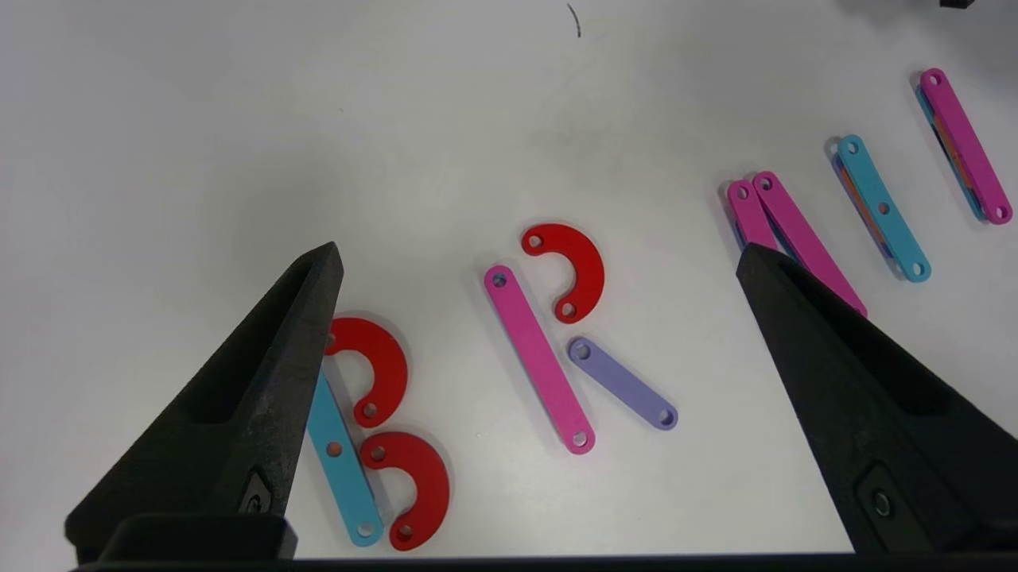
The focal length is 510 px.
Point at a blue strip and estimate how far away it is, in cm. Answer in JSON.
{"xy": [907, 253], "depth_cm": 36.9}
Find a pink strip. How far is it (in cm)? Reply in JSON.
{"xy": [507, 296], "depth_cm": 32.9}
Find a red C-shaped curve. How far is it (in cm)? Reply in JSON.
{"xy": [553, 237], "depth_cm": 34.7}
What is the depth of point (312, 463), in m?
0.32
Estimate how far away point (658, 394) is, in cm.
34.7
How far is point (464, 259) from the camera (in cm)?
34.2
